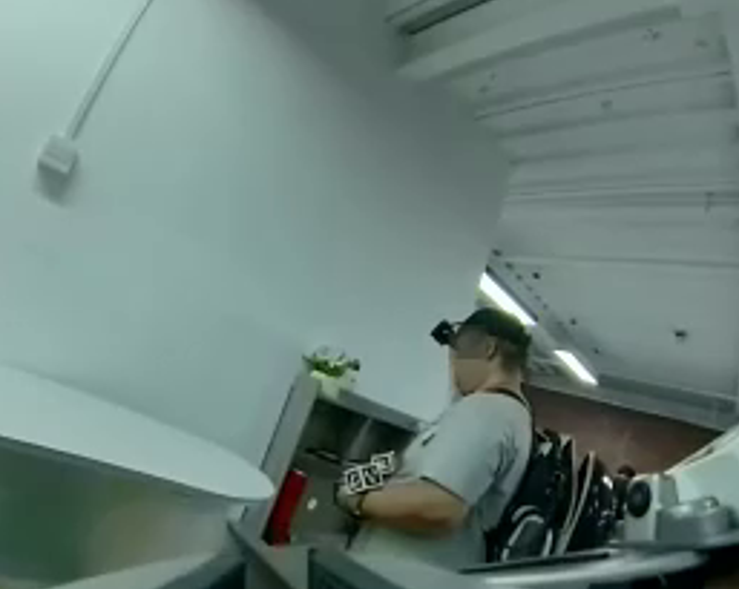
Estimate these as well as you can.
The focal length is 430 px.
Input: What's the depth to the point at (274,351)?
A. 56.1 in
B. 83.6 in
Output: A.
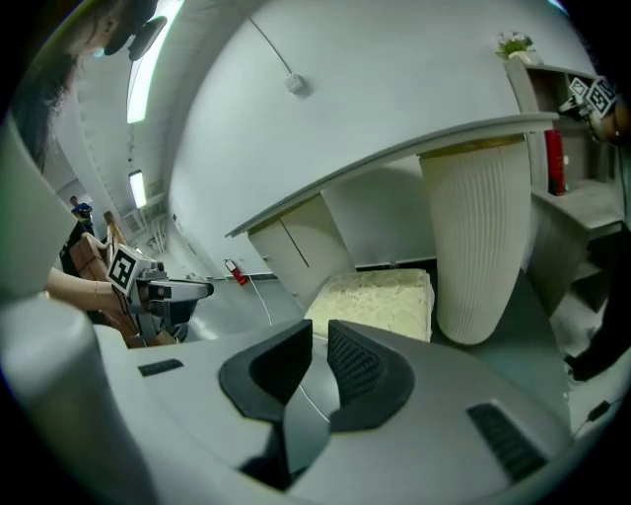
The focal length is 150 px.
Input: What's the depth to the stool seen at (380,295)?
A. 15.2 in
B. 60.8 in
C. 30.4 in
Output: A.
